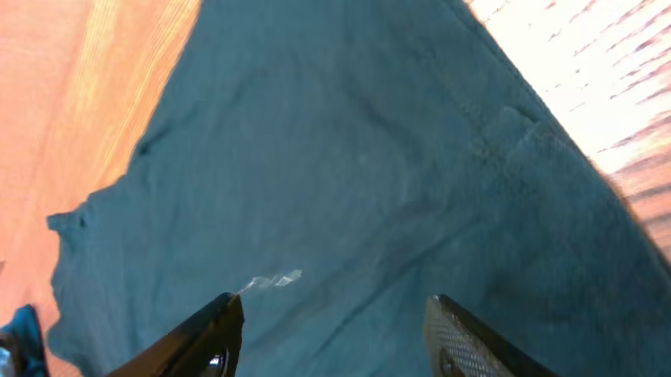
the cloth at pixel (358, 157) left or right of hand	right
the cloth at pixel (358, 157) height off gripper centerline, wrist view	up 0.5 in
